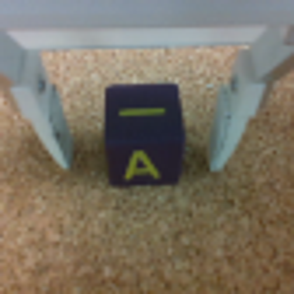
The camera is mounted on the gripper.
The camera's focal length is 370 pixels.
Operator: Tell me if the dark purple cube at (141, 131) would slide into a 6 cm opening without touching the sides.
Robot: yes
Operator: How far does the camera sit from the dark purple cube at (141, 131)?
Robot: 16.0 cm
